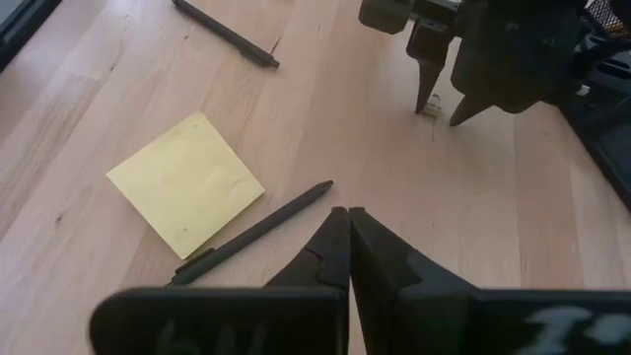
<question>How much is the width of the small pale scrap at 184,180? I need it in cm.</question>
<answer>7.5 cm</answer>
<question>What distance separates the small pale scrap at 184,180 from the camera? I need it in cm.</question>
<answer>22.6 cm</answer>
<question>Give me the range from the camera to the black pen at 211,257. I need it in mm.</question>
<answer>225 mm</answer>
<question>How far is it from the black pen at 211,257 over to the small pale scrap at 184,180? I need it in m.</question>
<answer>0.057 m</answer>
